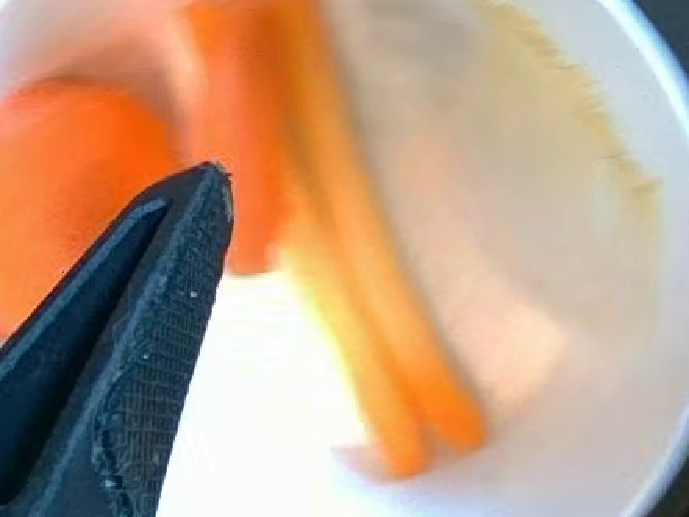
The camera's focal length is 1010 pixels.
<question>Where along the depth axis is point 450,86, counting from the camera? Tell me briefly.</question>
<answer>The distance between the lens and point 450,86 is 7.0 inches.</answer>
<question>How much distance separates the camera from point 271,464? Tell me briefly.</question>
<answer>The camera sees point 271,464 at a depth of 7.6 inches.</answer>
<question>what's the real distance point 450,86 to point 103,82
Tell me briefly.</question>
<answer>The distance from point 450,86 to point 103,82 is 2.3 inches.</answer>
<question>Say the depth of point 456,497. Tell me briefly.</question>
<answer>The estimated depth of point 456,497 from the camera is 7.1 inches.</answer>
<question>Straight-line distance, point 178,89 to point 456,497? Tell me briefly.</question>
<answer>A string stretched from point 178,89 to point 456,497 would measure 3.4 inches.</answer>
<question>What's the depth of point 511,295 in this frame? Tell me briefly.</question>
<answer>Point 511,295 appears at a camera distance of 7.3 inches.</answer>
<question>Find the depth of point 8,260. Tell me briefly.</question>
<answer>Point 8,260 lies at roughly 6.8 inches from the camera.</answer>
<question>Compute the depth of point 103,82 in camera coordinates. Tell me briefly.</question>
<answer>Point 103,82 is at a depth of 6.7 inches.</answer>
